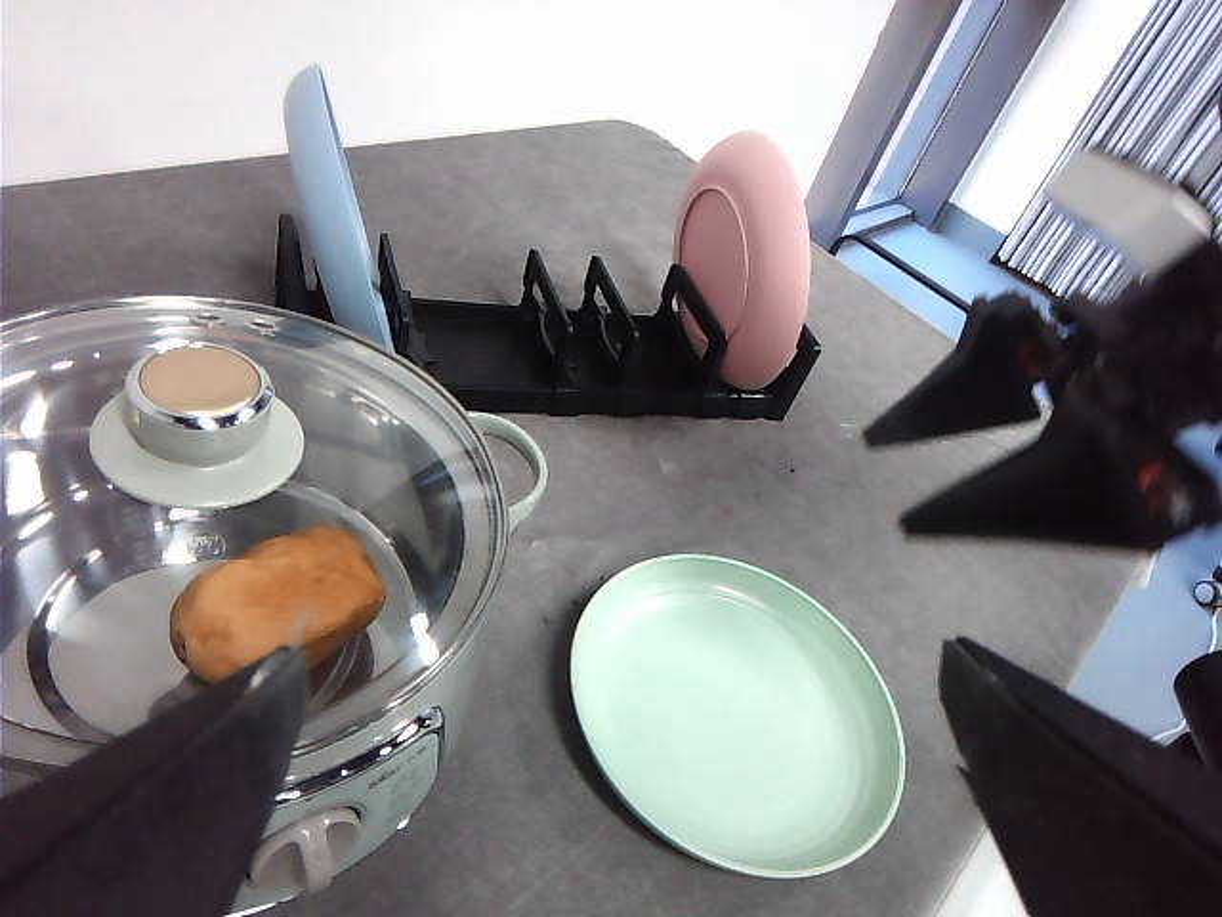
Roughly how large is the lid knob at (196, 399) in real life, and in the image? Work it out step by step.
Physical size ≈ 4.6 cm
Opposite edges: (181, 461), (210, 344)
Size in pixels = √((210 − 181)² + (461 − 344)²) = 121 px
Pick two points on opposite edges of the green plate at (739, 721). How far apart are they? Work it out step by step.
Physical size ≈ 20.3 cm
Opposite edges: (605, 584), (868, 848)
Size in pixels = √((868 − 605)² + (848 − 584)²) = 373 px
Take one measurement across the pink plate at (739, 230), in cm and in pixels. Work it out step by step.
Physical size ≈ 19.0 cm
Opposite edges: (741, 134), (741, 386)
Size in pixels = 386 − 134 = 252 px
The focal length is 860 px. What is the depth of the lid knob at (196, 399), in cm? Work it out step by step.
Distance = focal length × physical size / size in pixels = 860 × 4.6 / 121 = 32.7 cm
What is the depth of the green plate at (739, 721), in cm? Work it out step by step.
Distance = focal length × physical size / size in pixels = 860 × 20.3 / 373 = 46.8 cm
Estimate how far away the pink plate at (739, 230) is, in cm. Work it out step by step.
Distance = focal length × physical size / size in pixels = 860 × 19.0 / 252 = 64.8 cm
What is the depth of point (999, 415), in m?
0.38
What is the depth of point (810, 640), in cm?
57.3
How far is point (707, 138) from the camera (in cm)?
138.5
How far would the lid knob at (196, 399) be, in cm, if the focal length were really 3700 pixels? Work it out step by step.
Distance = focal length × physical size / size in pixels = 3700 × 4.6 / 121 = 140.7 cm
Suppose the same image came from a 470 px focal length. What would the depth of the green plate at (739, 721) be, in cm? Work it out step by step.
Distance = focal length × physical size / size in pixels = 470 × 20.3 / 373 = 25.6 cm
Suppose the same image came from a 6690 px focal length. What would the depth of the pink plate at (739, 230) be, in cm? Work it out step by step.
Distance = focal length × physical size / size in pixels = 6690 × 19.0 / 252 = 504.4 cm
